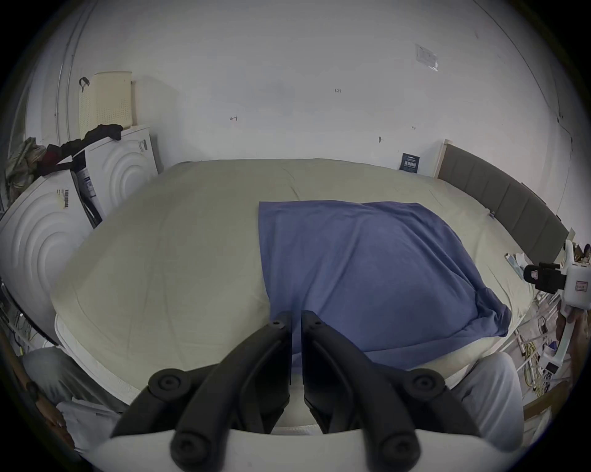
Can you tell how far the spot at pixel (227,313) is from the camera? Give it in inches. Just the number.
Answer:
9.9
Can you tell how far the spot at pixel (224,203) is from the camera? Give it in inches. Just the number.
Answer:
20.2
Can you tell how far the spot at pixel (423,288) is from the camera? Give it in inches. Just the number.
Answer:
11.6
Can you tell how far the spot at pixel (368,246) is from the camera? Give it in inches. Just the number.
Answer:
15.3
